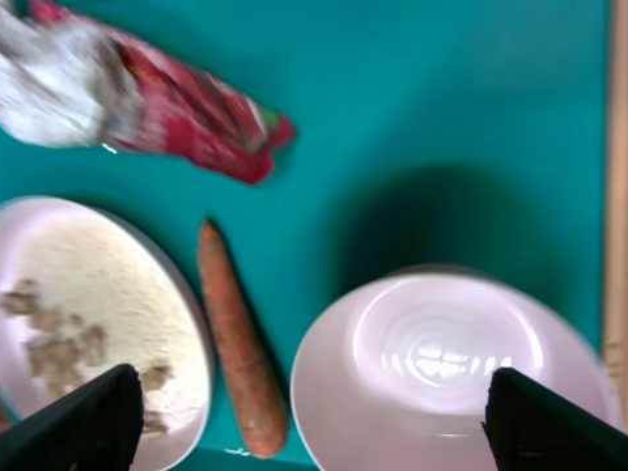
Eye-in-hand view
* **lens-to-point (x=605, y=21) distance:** 15 centimeters
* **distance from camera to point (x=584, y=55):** 16 centimeters
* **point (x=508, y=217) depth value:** 18 centimeters
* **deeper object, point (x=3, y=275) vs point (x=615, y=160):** Point (x=3, y=275)
